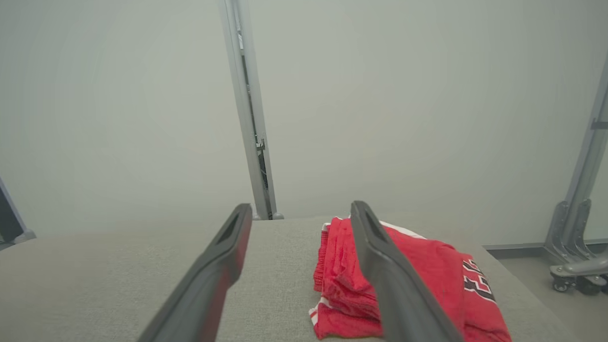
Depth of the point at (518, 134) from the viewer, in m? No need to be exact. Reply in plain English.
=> From the viewpoint of this photo, the point at (518, 134) is 0.67 m away.
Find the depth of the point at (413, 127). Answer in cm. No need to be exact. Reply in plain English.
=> Seen from the camera, the point at (413, 127) lies at a depth of 70 cm.
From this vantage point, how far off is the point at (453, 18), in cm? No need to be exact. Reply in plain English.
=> The distance from the camera to the point at (453, 18) is 60 cm.
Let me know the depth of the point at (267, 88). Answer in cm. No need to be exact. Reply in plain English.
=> The point at (267, 88) has a depth from the camera of 70 cm.
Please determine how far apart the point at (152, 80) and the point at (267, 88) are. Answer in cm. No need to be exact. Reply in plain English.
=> The 3D distance between the point at (152, 80) and the point at (267, 88) comes to 34 cm.
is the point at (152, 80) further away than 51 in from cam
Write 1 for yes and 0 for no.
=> 0
